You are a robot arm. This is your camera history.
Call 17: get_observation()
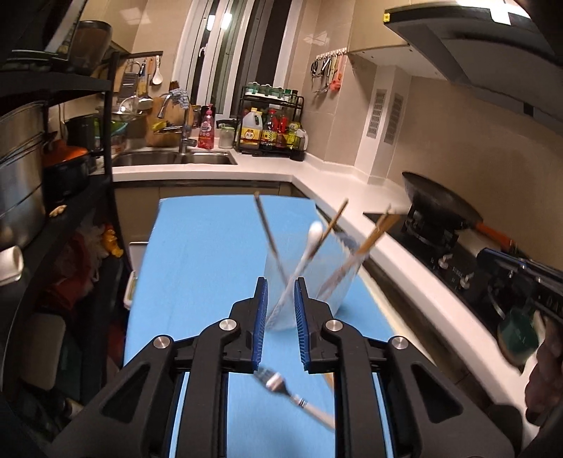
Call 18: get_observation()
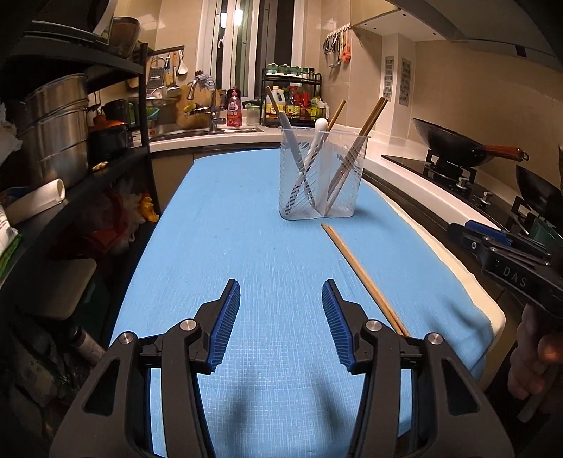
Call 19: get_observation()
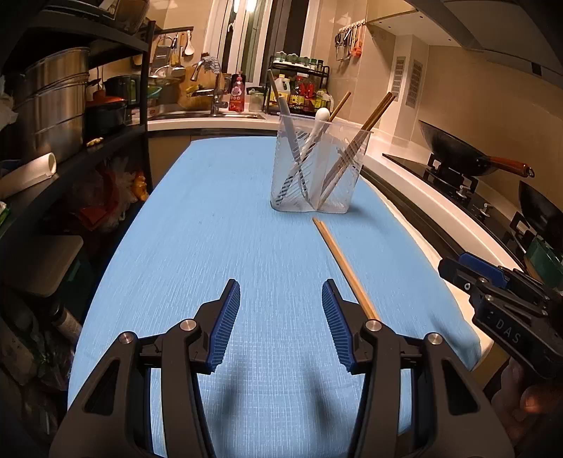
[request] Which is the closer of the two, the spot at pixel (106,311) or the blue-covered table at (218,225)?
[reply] spot at pixel (106,311)
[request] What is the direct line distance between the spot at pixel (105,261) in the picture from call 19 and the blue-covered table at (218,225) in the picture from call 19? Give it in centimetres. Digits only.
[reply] 56.8
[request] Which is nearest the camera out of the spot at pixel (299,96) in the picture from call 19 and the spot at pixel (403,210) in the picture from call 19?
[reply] spot at pixel (403,210) in the picture from call 19
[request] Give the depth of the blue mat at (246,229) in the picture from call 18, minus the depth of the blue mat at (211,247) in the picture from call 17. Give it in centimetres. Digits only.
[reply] -14.4
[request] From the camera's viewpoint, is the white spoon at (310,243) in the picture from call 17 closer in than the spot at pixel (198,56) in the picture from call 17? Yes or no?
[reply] yes
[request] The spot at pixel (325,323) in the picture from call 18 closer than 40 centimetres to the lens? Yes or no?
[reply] yes
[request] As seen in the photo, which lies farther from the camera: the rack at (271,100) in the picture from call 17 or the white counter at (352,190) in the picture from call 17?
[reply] rack
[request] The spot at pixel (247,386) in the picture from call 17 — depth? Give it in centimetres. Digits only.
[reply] 23.6
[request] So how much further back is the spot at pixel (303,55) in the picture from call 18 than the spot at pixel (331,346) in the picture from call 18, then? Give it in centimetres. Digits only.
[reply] 103.4
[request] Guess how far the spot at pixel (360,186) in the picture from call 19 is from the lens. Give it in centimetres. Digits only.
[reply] 50.0
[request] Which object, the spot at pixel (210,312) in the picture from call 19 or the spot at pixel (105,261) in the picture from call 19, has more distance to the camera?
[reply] spot at pixel (105,261) in the picture from call 19
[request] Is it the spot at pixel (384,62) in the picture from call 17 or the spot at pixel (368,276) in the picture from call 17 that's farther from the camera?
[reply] spot at pixel (384,62) in the picture from call 17
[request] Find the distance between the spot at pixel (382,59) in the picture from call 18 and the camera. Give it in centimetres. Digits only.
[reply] 88.3
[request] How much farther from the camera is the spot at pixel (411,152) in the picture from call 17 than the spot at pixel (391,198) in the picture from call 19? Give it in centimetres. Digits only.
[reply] 44.6
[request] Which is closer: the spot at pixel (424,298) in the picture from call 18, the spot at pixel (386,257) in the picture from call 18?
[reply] spot at pixel (424,298) in the picture from call 18
